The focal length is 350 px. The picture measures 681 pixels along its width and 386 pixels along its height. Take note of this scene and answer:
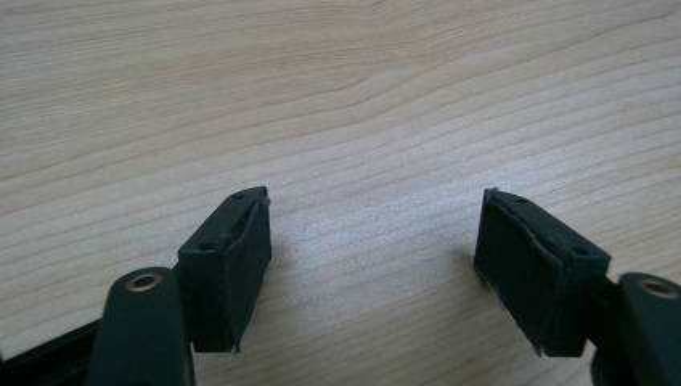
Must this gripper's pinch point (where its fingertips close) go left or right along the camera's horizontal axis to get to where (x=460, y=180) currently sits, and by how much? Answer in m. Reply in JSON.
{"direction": "right", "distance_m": 0.035}

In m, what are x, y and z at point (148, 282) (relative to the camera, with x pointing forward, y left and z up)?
(0.066, 0.037, -0.017)

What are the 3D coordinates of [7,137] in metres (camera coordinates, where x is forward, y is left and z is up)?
(0.131, 0.126, 0.021)

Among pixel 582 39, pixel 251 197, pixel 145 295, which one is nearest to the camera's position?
pixel 145 295

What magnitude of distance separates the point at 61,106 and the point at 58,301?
8.0 cm

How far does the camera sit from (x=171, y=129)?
13.5cm

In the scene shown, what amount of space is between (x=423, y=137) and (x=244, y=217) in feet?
0.273

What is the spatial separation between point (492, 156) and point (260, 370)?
0.359 feet

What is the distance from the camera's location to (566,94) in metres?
0.150

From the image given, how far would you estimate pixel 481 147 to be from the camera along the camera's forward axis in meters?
0.136

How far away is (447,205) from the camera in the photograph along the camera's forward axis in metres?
0.124

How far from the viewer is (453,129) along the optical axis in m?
0.139

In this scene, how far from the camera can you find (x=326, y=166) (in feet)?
0.425

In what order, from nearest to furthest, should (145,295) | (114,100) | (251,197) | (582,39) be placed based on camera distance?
1. (145,295)
2. (251,197)
3. (114,100)
4. (582,39)

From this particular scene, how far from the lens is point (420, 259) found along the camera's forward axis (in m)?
0.115

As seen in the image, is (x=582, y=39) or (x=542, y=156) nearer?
(x=542, y=156)

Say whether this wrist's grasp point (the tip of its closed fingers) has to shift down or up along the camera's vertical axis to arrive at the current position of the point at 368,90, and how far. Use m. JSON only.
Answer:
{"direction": "up", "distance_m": 0.051}

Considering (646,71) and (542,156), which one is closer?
(542,156)

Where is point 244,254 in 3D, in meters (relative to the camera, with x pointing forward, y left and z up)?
(0.076, 0.021, -0.013)

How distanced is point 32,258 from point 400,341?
0.118m

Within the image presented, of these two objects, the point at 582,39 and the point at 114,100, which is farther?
the point at 582,39

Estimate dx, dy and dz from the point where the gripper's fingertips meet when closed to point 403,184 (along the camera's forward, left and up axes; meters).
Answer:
(0.014, -0.013, 0.011)

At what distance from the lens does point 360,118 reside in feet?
0.460

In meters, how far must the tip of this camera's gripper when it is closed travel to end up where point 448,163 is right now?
0.041

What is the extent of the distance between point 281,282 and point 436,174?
67 millimetres

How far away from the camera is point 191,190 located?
4.86 inches
